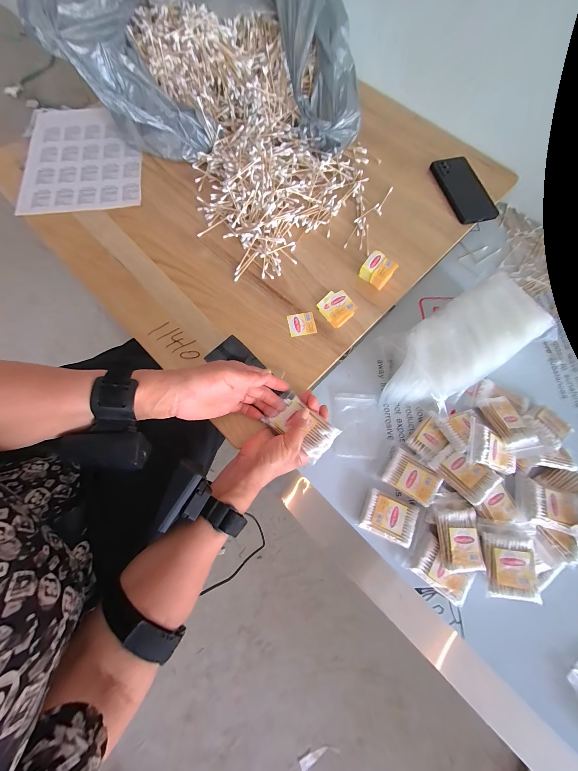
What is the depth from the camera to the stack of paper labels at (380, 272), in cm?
42.6
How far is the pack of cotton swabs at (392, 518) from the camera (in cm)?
36.9
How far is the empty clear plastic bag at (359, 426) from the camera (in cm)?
41.6
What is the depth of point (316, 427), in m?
0.334
